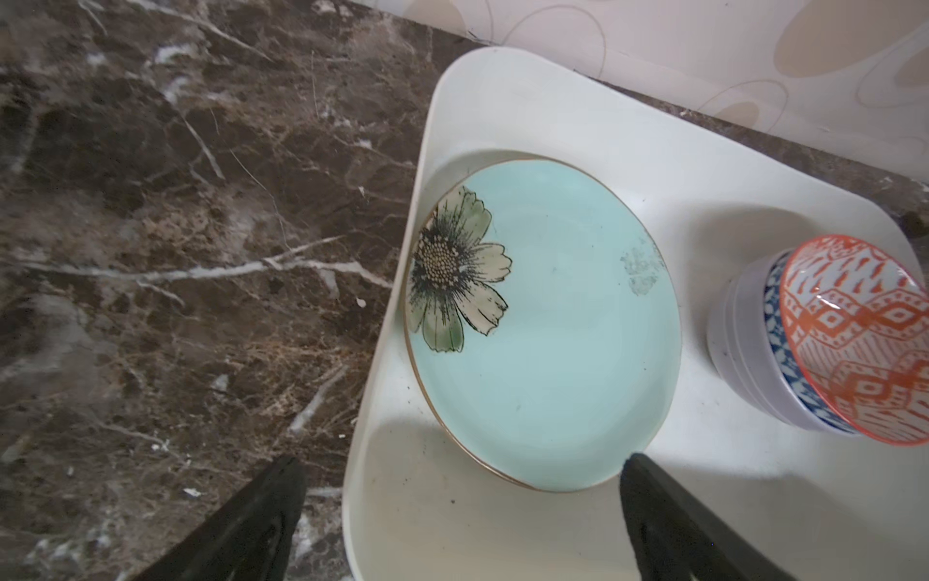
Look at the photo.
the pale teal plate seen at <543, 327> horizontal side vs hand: right
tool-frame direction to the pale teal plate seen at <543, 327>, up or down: down
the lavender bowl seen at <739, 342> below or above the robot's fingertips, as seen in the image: above
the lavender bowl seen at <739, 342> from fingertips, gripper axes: 184mm right, 35mm down, 112mm forward
